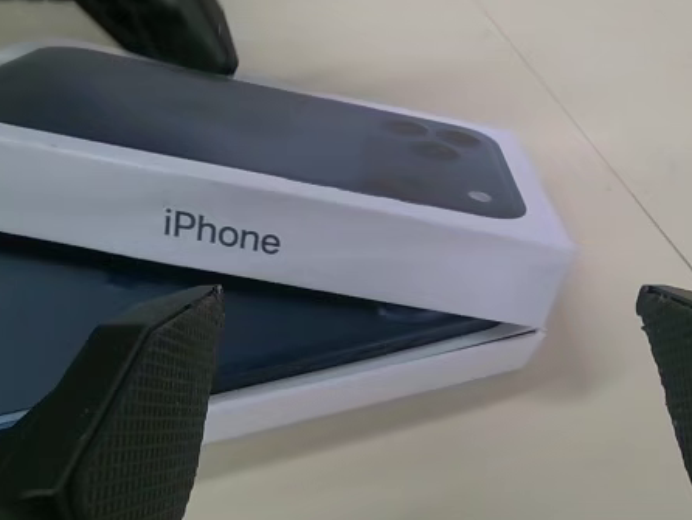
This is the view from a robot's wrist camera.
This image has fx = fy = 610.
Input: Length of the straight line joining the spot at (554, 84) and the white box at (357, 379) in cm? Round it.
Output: 21 centimeters
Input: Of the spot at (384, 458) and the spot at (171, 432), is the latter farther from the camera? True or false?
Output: false
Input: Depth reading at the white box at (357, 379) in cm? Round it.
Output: 16 centimeters
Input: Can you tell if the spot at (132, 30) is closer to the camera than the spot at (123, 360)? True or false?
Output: false
